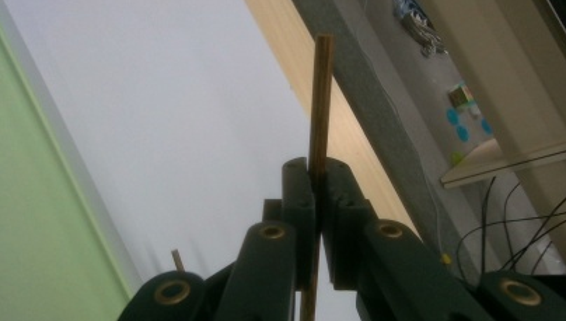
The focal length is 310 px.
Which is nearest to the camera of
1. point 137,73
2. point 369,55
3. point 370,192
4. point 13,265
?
point 13,265

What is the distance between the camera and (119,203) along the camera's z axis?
22.7 cm

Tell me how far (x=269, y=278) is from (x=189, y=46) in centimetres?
28.7

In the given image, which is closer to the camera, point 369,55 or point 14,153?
point 14,153

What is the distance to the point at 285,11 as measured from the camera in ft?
1.297

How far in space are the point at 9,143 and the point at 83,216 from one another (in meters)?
0.068

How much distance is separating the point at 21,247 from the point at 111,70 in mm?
145

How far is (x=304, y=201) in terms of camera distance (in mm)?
80

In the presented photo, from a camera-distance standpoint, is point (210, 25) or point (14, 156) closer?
point (14, 156)

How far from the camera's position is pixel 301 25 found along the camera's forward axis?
40.2cm

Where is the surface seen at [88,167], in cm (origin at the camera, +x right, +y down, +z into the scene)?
(-14.2, 0.5, 22.3)

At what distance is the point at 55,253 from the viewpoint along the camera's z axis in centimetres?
19.7

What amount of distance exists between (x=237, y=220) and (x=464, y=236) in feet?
2.970

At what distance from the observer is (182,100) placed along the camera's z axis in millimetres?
275

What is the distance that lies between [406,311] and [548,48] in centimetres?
99.3

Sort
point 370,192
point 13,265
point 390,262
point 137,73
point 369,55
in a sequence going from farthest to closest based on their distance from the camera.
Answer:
point 369,55 → point 370,192 → point 137,73 → point 13,265 → point 390,262

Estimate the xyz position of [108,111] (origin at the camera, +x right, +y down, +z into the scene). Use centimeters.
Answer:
(-13.8, -3.9, 24.2)

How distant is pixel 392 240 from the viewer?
66 mm

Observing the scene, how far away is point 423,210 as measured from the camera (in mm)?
894

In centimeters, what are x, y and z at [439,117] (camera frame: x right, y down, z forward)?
(55.5, -15.4, 107.5)

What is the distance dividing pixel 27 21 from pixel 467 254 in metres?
1.058

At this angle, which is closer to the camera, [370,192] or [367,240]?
[367,240]

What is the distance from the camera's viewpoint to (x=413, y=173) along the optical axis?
921 millimetres
